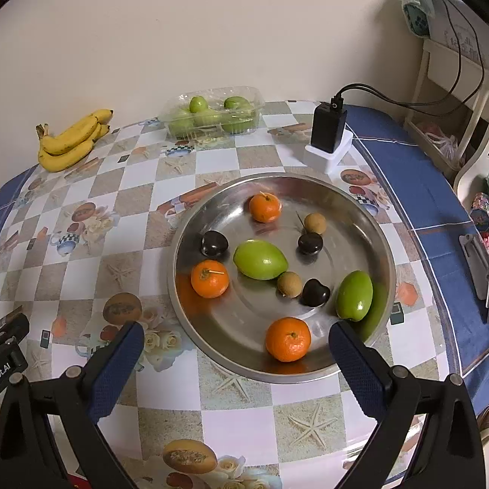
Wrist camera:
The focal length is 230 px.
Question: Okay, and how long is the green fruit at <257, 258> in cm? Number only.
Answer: 5.4

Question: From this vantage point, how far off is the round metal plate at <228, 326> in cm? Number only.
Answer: 22.2

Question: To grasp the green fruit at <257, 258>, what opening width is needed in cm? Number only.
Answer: 3.8

